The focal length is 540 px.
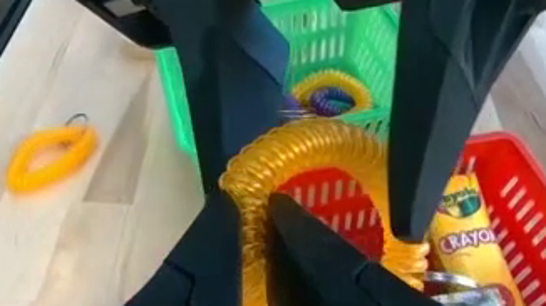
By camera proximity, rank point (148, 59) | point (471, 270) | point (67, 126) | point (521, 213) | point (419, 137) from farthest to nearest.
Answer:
point (148, 59)
point (67, 126)
point (521, 213)
point (471, 270)
point (419, 137)

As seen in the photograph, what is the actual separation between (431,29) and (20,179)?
27.9cm

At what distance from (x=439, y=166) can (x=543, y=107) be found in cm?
30.0

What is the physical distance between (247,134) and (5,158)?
252 millimetres

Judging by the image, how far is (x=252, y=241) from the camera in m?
0.093

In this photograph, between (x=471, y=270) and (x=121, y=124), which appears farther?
(x=121, y=124)

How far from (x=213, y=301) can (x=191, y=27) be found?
0.312ft

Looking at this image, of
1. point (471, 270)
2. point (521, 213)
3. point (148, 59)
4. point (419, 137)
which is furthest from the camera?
point (148, 59)

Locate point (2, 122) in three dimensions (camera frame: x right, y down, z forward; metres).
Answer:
(-0.186, -0.020, 0.352)

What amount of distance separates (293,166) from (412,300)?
4.9 cm

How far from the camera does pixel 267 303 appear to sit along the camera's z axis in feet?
0.309

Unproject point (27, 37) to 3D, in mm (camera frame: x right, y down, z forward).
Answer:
(-197, -92, 410)

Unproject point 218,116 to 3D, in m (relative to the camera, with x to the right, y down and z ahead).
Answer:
(-0.014, -0.009, 0.135)

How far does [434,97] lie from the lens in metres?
0.111

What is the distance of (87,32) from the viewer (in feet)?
1.367

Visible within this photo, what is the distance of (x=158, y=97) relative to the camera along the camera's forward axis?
0.373m

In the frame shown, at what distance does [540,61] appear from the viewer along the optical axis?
16.01 inches

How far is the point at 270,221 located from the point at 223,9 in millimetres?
74

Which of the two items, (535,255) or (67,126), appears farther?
(67,126)

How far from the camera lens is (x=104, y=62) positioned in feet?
1.292

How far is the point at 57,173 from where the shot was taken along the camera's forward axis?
0.324 meters

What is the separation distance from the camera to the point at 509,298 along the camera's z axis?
0.842ft

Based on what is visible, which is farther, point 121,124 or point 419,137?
point 121,124
